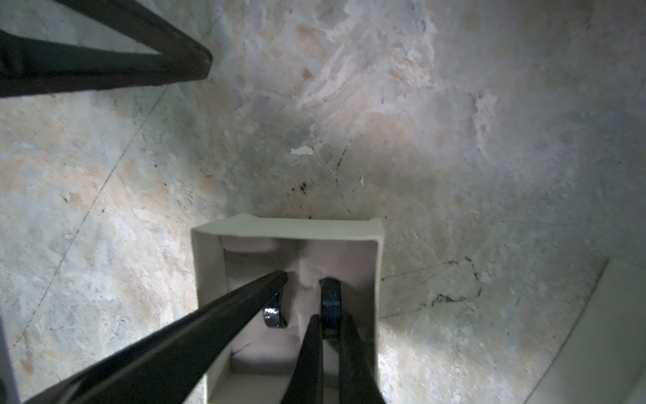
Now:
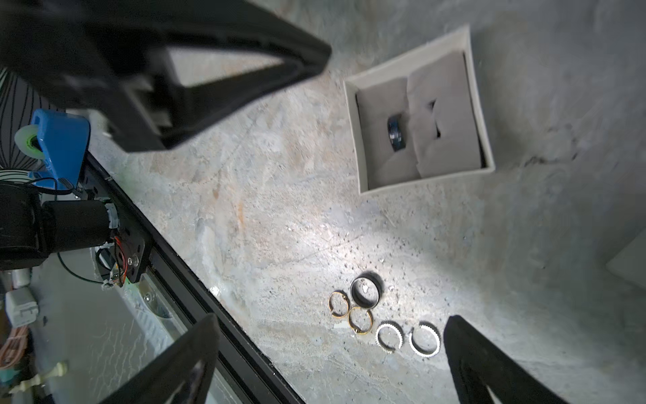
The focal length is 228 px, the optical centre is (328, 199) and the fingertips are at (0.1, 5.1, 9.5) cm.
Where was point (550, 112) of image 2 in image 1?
[448, 243]
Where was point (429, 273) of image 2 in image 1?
out of view
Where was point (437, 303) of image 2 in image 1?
out of view
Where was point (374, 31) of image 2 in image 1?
[218, 129]
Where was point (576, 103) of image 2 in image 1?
[472, 232]
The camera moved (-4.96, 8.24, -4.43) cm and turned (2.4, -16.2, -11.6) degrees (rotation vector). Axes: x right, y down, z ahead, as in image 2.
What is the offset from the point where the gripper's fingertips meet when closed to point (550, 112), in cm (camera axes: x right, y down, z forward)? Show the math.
Match in image 1: (448, 243)
Lens distortion: small
Without the rotation = (448, 243) rotated by (-2.4, 16.2, 11.6) degrees = (533, 300)
Disparity in y = 300 - 112 = 188 px
Pixels from centre = 300 - 199 = 101 px
Depth = (focal length · move down - pixels from centre · move ahead) / disparity = (228 · 8.24 - 101 · (-4.43)) / 188 = (1878.72 - (-447.43)) / 188 = 2326.15 / 188 = 12.4 cm
Right of the camera ≈ 12.2 cm
Down from the camera ≈ -4.4 cm
Offset = (right, down, depth) - fingertips = (12.2, -4.4, 12.4) - (0.1, 5.1, 9.5) = (12.1, -9.5, 2.9) cm
Is that point where the fingertips would close? no
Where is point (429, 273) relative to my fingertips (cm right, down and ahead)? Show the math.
Match in image 1: out of view, so can't triangulate
Depth by eye ≈ 15.8 cm
Right of the camera ≈ 7.0 cm
Down from the camera ≈ 4.8 cm
Offset = (right, down, depth) - fingertips = (7.0, 4.8, 15.8) - (0.1, 5.1, 9.5) = (6.9, -0.3, 6.3) cm
Is that point where the fingertips would close? no
